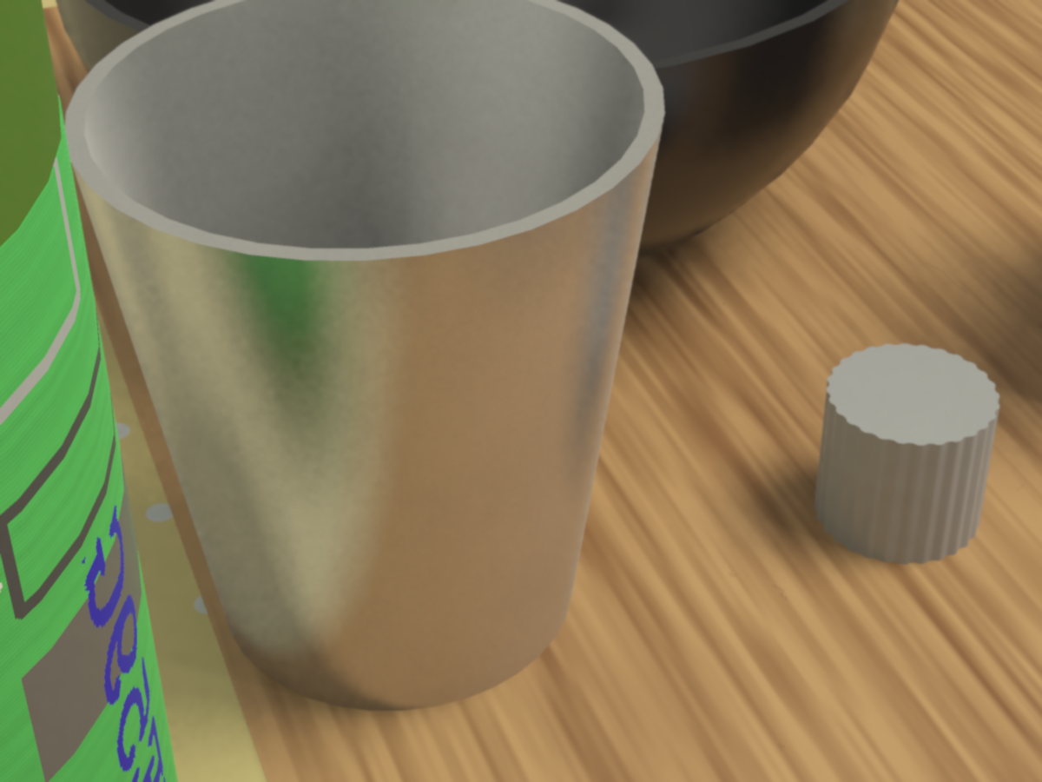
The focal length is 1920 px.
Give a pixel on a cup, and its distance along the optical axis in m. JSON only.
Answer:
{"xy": [382, 374], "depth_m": 0.271}

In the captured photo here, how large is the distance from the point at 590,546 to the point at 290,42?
0.353ft

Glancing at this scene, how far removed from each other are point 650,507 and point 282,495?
0.098m

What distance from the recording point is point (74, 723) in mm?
182

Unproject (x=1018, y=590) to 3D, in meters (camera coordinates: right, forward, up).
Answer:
(0.090, 0.348, -0.036)

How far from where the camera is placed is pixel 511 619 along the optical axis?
1.050 feet

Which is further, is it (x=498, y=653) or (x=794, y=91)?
(x=794, y=91)

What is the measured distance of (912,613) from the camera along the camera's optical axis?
0.344 m

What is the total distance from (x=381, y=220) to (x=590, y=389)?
6.8cm

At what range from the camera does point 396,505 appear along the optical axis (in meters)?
0.290

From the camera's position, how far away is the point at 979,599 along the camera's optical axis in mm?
346

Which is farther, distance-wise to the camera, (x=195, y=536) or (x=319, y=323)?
(x=195, y=536)

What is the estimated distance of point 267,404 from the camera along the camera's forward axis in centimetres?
27.8

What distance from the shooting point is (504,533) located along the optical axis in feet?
0.994

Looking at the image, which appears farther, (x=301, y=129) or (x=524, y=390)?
(x=301, y=129)

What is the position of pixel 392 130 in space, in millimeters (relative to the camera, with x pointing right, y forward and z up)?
(-23, 339, 46)

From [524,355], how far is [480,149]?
70 mm

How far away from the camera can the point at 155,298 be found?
0.903ft
